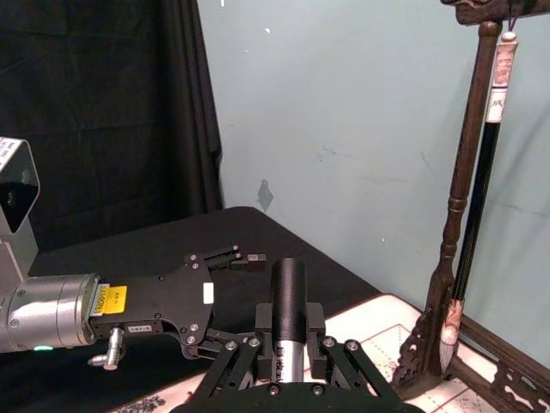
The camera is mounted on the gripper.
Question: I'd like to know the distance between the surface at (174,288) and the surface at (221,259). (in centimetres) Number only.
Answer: 5.1

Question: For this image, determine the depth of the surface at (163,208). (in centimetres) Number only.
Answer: 96.9

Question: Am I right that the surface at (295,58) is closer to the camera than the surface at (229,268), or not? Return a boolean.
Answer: False

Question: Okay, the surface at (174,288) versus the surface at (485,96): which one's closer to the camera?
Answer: surface at (485,96)

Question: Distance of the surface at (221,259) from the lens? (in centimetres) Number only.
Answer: 31.6

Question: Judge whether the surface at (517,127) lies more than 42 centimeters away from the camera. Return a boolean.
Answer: False

